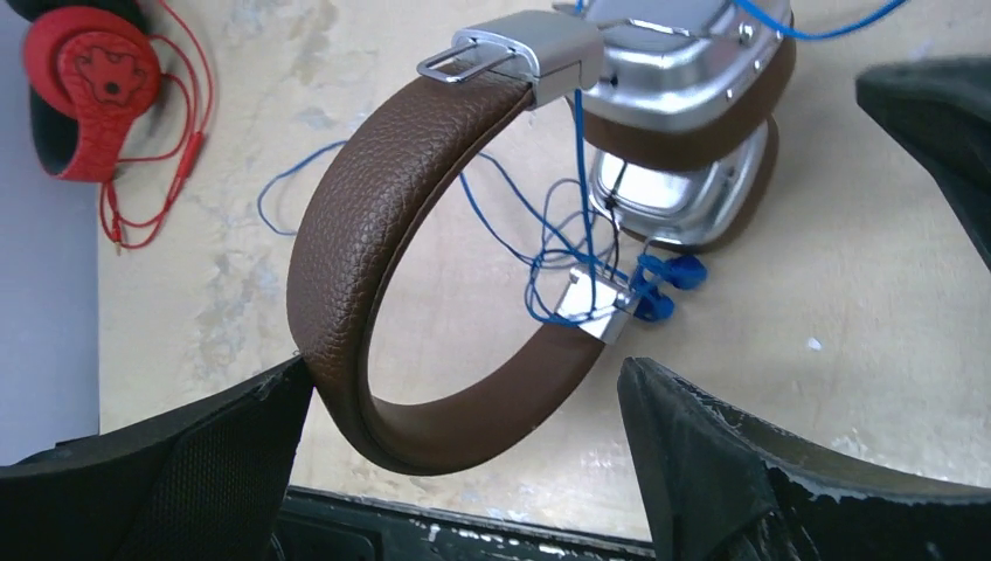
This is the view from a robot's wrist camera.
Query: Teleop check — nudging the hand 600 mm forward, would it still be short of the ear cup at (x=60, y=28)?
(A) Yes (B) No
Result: (B) No
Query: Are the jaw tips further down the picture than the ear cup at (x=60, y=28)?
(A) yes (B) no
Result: (A) yes
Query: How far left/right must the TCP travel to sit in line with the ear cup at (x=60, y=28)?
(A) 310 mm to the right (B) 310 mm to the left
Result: (B) 310 mm to the left
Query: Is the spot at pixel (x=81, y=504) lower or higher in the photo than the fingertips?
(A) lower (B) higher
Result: (A) lower
